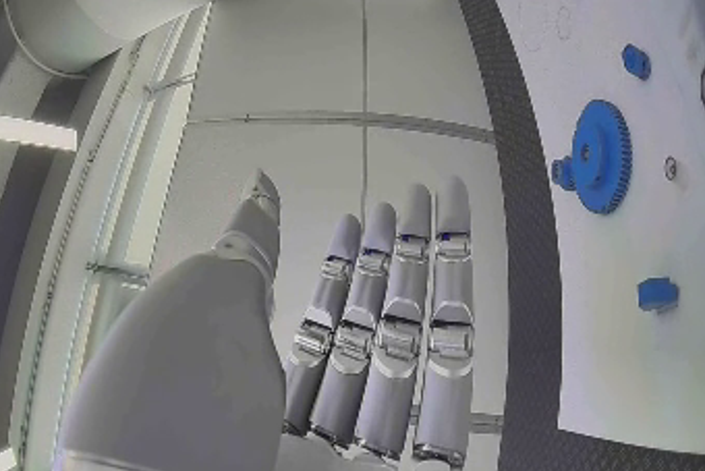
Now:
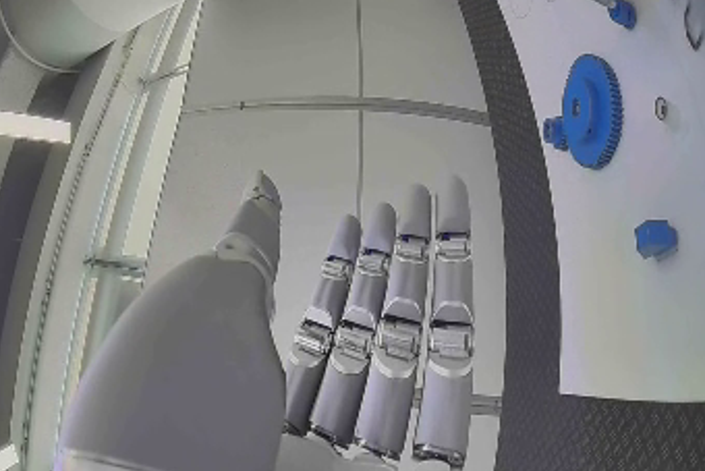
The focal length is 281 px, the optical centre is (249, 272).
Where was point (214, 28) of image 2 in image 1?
[221, 39]
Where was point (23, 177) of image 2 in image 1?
[27, 182]
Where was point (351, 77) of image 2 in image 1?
[355, 93]
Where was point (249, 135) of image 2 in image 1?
[254, 149]
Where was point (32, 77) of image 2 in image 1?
[38, 82]
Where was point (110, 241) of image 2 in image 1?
[113, 248]
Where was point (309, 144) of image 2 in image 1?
[314, 159]
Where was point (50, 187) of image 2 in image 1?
[54, 192]
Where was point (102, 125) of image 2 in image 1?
[107, 133]
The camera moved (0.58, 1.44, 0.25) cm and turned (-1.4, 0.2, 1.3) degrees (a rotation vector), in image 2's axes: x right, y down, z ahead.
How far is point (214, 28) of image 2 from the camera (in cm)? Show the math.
In image 1: (221, 39)
Lens distortion: too large to triangulate
Depth ≈ 135.9 cm
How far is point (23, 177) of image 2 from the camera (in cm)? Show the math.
In image 1: (27, 182)
Lens distortion: too large to triangulate
Depth ≈ 147.4 cm
